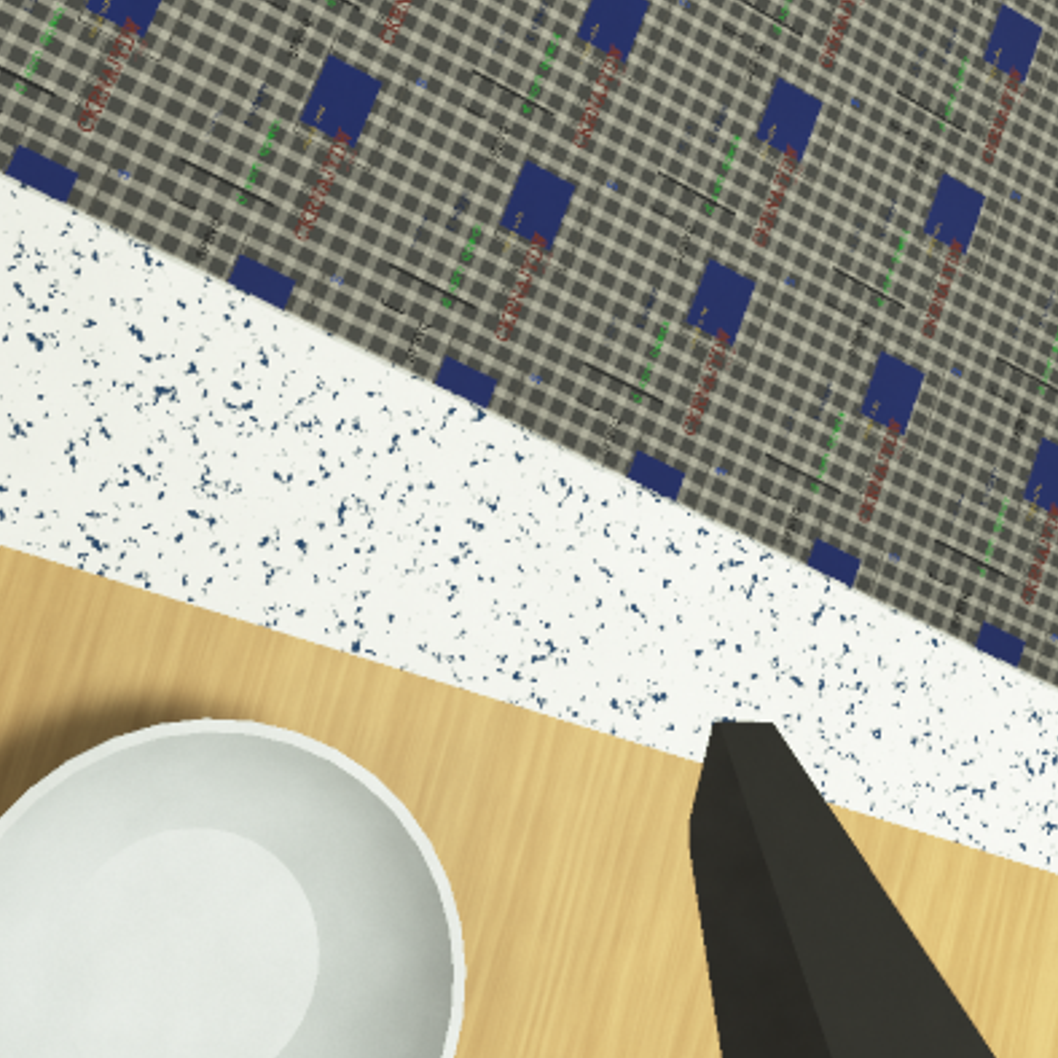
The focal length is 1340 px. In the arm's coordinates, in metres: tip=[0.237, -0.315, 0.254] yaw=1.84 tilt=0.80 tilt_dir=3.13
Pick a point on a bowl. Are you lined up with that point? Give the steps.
Bowl: pixel (194, 997)
Where the gripper would land if lowered vertically: (89, 676)
Gap right in the image ≈ 0.028 m
Gap up in the image ≈ -0.079 m
Image right, in the arm's axes = (cos(yaw), sin(yaw)) = (cos(1.84), sin(1.84)) = (-0.266, 0.964)
Image up, in the arm's axes = (-sin(yaw), cos(yaw)) = (-0.964, -0.266)
Move = gap right × image right + gap up × image up = 0.028 × (-0.266, 0.964) + (-0.079) × (-0.964, -0.266) = (0.069, 0.048) m
Target = tip + move = (0.237, -0.315) + (0.069, 0.048) = (0.306, -0.267) m
Length of the move = √(0.069² + 0.048²) = 0.084 m
Lined up (within 0.02 m)? 0.084 ≥ 0.02, so no
